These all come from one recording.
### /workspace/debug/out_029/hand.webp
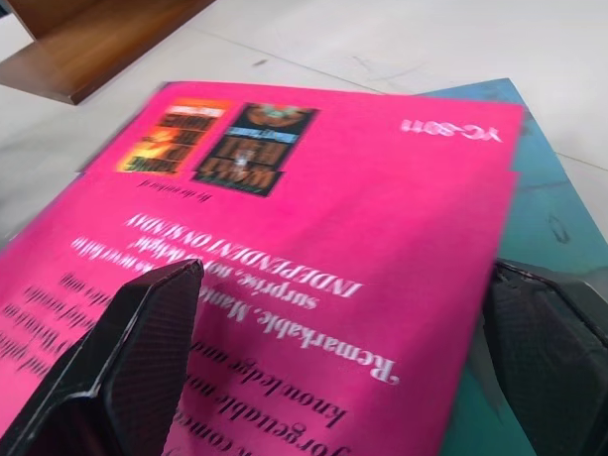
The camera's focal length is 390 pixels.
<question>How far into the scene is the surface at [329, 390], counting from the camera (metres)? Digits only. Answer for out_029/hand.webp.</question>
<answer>0.084</answer>
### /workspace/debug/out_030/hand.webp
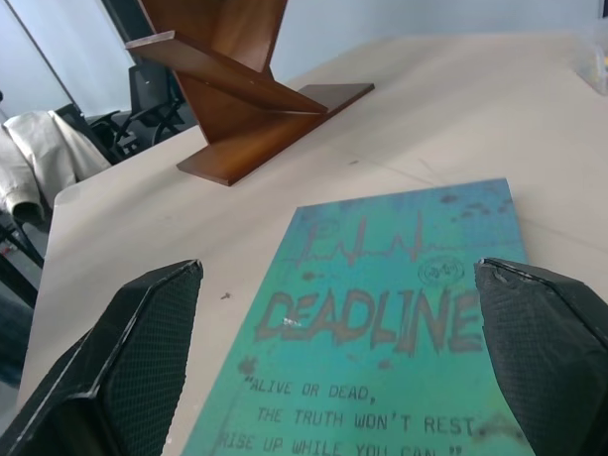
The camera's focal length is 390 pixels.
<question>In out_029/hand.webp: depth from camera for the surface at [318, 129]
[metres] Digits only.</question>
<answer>0.134</answer>
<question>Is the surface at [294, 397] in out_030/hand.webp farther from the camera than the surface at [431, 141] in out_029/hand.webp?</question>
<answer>Yes.</answer>
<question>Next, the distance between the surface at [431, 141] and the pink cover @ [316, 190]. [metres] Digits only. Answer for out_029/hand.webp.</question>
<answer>0.038</answer>
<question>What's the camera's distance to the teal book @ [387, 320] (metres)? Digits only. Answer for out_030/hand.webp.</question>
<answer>0.203</answer>
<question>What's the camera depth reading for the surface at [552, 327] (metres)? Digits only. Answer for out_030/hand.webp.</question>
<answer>0.067</answer>
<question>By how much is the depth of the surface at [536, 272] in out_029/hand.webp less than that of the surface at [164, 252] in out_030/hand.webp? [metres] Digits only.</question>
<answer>0.333</answer>
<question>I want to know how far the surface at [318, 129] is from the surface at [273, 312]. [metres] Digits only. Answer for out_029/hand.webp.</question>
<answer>0.067</answer>
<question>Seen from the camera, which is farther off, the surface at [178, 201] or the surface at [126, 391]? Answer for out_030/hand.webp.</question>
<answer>surface at [178, 201]</answer>
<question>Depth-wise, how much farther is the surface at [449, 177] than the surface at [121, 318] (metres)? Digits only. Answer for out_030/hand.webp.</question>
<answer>0.272</answer>
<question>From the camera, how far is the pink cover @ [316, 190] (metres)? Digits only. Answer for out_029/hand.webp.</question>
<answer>0.118</answer>
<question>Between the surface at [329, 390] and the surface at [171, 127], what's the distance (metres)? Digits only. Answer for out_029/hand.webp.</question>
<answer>0.117</answer>
